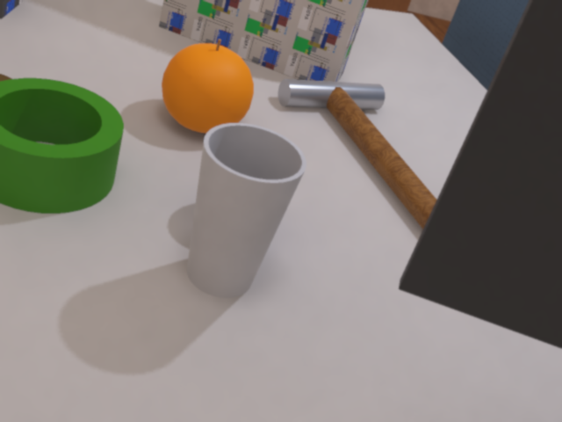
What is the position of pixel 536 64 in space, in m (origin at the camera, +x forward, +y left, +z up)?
(0.325, -0.103, 0.059)

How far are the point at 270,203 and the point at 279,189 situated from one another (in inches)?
0.46

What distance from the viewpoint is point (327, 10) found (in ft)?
2.658

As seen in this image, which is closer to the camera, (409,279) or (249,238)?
(409,279)

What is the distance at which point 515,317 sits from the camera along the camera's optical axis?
1.281 ft

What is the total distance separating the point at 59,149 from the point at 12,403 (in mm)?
187

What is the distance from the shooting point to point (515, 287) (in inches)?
15.02

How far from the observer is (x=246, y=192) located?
1.608 feet

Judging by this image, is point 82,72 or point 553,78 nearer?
point 553,78

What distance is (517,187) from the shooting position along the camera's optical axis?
0.355 metres

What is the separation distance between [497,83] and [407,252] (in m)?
0.332

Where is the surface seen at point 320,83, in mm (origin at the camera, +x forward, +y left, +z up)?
(801, -40, 126)

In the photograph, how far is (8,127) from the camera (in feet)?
2.016

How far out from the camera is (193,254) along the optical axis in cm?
54.2

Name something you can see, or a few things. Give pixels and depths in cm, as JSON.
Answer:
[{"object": "hammer", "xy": [363, 134], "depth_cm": 75.3}]

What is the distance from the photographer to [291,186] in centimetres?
50.0

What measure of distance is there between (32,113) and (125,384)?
0.833 ft
